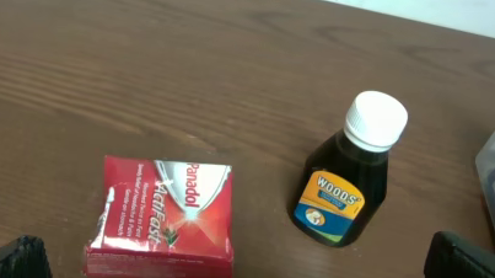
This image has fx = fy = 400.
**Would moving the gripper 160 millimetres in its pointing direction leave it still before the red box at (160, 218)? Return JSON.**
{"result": false}

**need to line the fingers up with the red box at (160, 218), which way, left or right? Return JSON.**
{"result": "left"}

